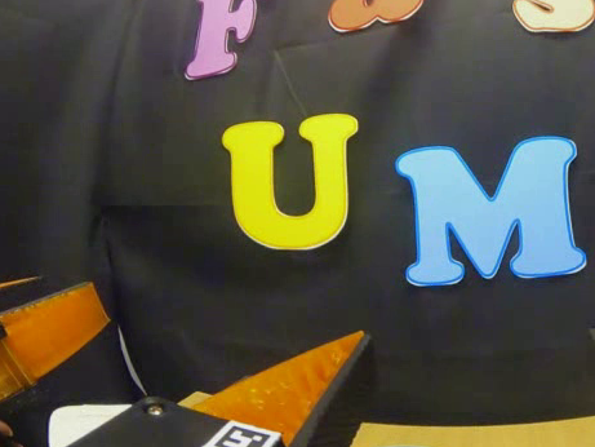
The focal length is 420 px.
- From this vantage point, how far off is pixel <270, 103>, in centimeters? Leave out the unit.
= 92.6
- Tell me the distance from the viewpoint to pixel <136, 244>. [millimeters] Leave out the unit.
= 1099
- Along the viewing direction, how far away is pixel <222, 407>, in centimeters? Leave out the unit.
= 10.7
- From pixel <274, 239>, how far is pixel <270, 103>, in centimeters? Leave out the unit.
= 34.1
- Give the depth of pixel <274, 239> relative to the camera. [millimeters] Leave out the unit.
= 917
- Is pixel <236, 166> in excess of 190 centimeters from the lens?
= Nope.
